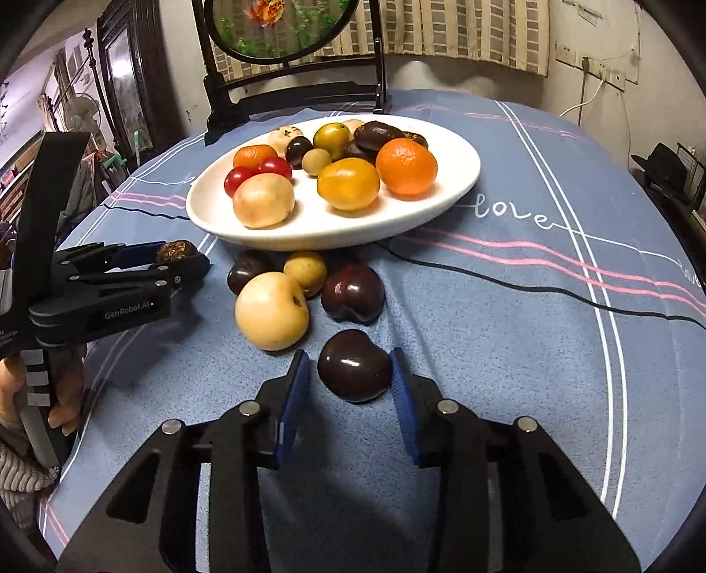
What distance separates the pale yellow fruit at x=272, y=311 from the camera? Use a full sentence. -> The image puts the pale yellow fruit at x=272, y=311 at a depth of 11.8 centimetres.
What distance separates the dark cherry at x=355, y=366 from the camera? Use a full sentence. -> The image puts the dark cherry at x=355, y=366 at a depth of 10.5 centimetres.
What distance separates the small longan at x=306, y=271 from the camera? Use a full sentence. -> The image puts the small longan at x=306, y=271 at a depth of 14.4 centimetres.
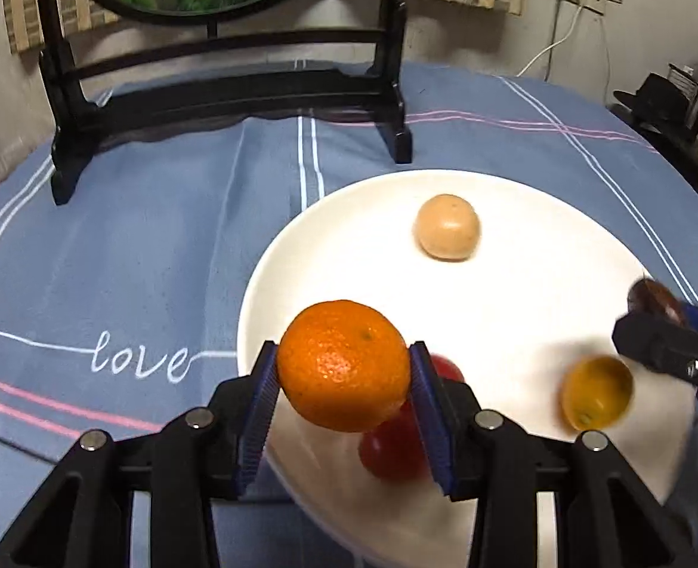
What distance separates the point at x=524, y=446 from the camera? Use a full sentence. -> The image puts the point at x=524, y=446 at a depth of 6.9 centimetres.
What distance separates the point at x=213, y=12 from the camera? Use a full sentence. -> The image puts the point at x=213, y=12 at a depth of 24.4 centimetres.
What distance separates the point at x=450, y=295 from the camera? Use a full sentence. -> The image puts the point at x=450, y=295 at a depth of 21.2 centimetres.
